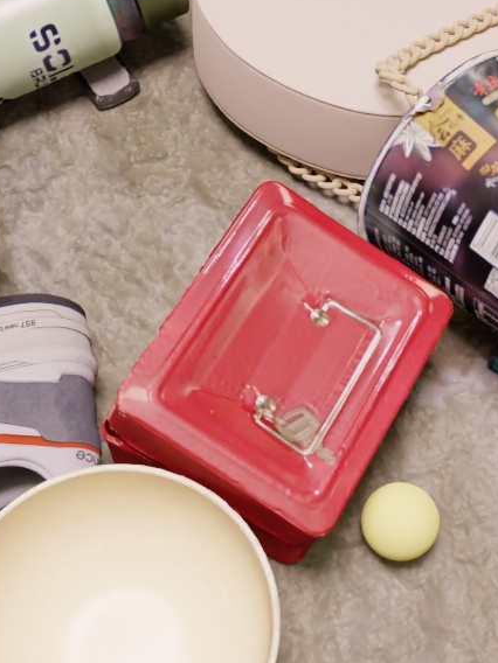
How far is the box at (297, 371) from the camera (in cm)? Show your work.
Edge pixels: (286, 186), (117, 463)
Real size ≈ 17.1 cm
Size in the image = sqrt((286 - 117)^2 + (463 - 186)^2) = 324 px
Focal length ≈ 1070 px
Distance from the camera = focal length * real size / size in the image = 1070 * 17.1 / 324 = 56.5 cm
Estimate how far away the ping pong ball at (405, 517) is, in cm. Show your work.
Edge pixels: (400, 481), (400, 563)
Real size ≈ 4.2 cm
Size in the image = 563 - 481 = 82 px
Distance from the camera = focal length * real size / size in the image = 1070 * 4.2 / 82 = 54.8 cm
